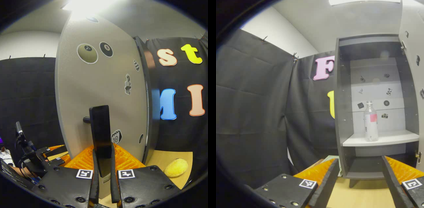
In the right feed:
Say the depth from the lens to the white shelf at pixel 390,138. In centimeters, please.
Roughly 39 cm.
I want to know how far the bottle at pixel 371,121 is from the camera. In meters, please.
Roughly 0.42 m.
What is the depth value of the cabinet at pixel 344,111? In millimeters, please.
Roughly 556 mm.
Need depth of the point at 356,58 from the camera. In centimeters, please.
Roughly 75 cm.
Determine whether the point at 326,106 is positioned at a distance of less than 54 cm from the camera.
No.
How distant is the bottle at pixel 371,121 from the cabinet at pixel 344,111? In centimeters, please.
Roughly 17 cm.
